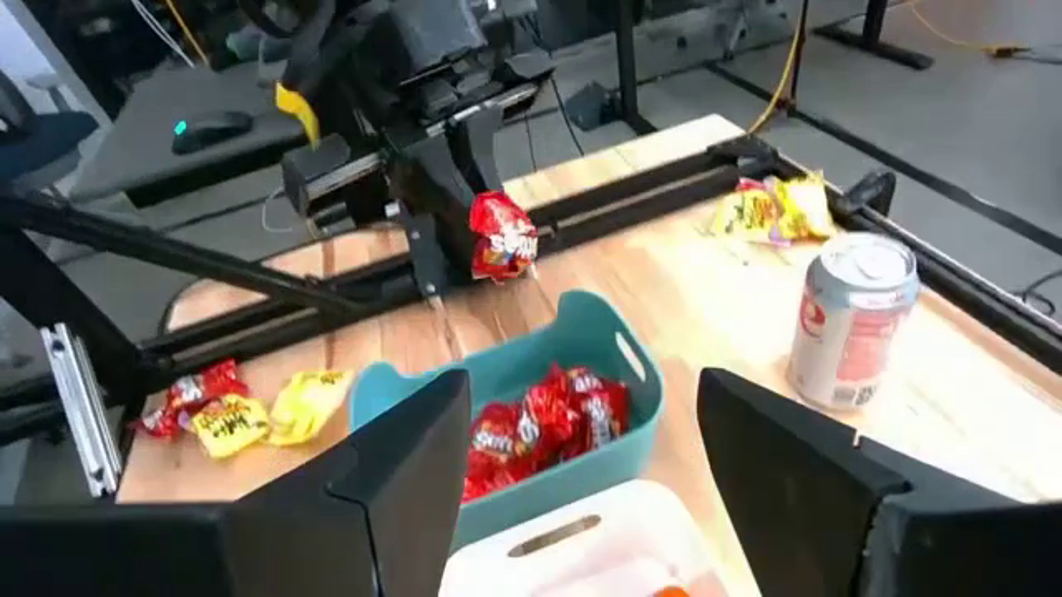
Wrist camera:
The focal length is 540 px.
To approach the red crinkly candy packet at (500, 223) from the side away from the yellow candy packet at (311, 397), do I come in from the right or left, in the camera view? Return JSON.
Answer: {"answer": "right"}
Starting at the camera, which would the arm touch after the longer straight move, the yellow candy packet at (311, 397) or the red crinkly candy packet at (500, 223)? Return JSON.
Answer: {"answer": "the yellow candy packet"}
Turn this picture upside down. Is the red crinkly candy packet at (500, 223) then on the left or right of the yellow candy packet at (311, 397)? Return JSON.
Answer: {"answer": "left"}
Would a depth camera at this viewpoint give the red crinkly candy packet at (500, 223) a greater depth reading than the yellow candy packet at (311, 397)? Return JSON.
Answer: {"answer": "no"}
